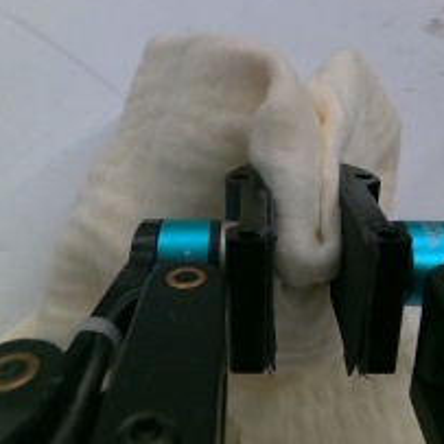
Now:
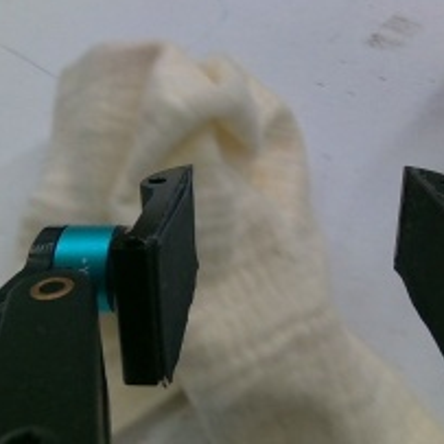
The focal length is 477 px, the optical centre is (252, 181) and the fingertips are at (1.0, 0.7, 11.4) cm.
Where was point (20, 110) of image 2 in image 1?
[31, 96]
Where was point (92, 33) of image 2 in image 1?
[122, 6]
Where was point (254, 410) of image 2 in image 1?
out of view
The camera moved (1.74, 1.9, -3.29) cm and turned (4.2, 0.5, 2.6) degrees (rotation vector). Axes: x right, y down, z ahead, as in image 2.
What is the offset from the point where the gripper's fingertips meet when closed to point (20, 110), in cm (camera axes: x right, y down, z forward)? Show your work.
In image 1: (31, 96)
Lens distortion: small
With the camera's turn undone = (31, 96) rotated by (-4.2, -0.5, -2.6) degrees = (25, 141)
Shift in y = 141 - 110 = 31 px
Pixels from centre = 141 - 181 = -40 px
Depth = (focal length * move down - pixels from centre * move ahead) / shift = (477 * 1.9 - (-40) * (-3.29)) / 31 = (906.3 - 131.6) / 31 = 774.7 / 31 = 25.0 cm
Right of the camera = (x - centre x) * depth / focal length = (20 - 252) * 25.0 / 477 = -12.2 cm
Down from the camera = (y - centre y) * depth / focal length = (110 - 181) * 25.0 / 477 = -3.7 cm
From the fingertips = (right, down, depth) - fingertips = (-12.2, -3.7, 25.0) - (1.0, 0.7, 11.4) = (-13.2, -4.4, 13.6) cm
Between the fingers? no
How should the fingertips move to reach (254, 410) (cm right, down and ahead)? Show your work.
In image 1: out of view, so can't triangulate
Estimated depth ~ 16.5 cm
Right of the camera = (x - centre x) * depth / focal length = (254 - 252) * 16.5 / 477 = 0.1 cm
Down from the camera = (y - centre y) * depth / focal length = (410 - 181) * 16.5 / 477 = 7.9 cm
From the fingertips = (right, down, depth) - fingertips = (0.1, 7.9, 16.5) - (1.0, 0.7, 11.4) = (-0.9, 7.2, 5.1) cm
Between the fingers? no
